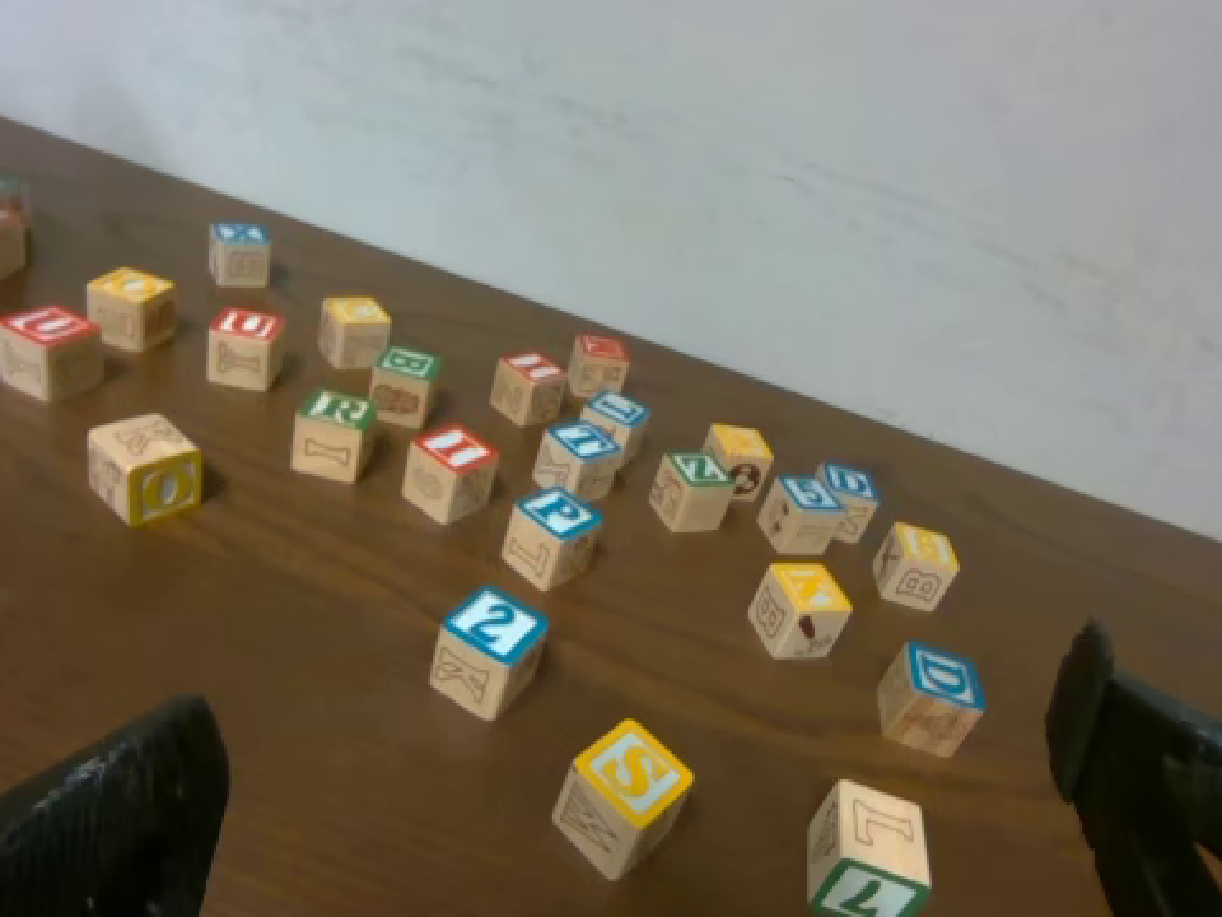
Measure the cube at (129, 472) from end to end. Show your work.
True size: about 4.4 cm
Opposite edges: (90, 484), (200, 453)
Apparent size = sqrt((200 - 90)^2 + (484 - 453)^2) = 114 px
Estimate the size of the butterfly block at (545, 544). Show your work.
True size: about 4.1 cm
Opposite edges: (525, 577), (575, 497)
Apparent size = sqrt((575 - 525)^2 + (577 - 497)^2) = 94 px
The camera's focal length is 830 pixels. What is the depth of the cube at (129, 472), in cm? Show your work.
Depth = focal length * true size / apparent size = 830 * 4.4 / 114 = 32.0 cm
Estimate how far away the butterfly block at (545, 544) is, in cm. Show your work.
Depth = focal length * true size / apparent size = 830 * 4.1 / 94 = 36.2 cm
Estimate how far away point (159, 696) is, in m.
0.267
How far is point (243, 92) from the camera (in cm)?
59.3
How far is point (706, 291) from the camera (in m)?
0.595
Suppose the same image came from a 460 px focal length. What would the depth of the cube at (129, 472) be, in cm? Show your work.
Depth = focal length * true size / apparent size = 460 * 4.4 / 114 = 17.8 cm
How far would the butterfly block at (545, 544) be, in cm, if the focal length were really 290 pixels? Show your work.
Depth = focal length * true size / apparent size = 290 * 4.1 / 94 = 12.6 cm
